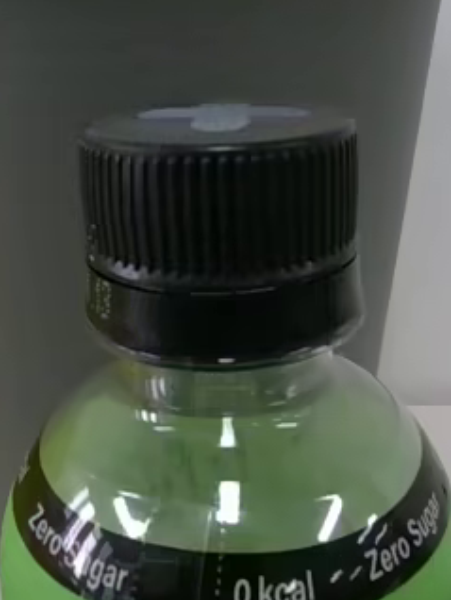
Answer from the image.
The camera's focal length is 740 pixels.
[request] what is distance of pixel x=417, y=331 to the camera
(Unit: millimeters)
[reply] approximately 403 mm
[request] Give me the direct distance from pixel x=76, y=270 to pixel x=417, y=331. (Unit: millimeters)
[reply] approximately 257 mm
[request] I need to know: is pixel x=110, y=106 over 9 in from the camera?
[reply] no
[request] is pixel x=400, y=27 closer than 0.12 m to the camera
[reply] no
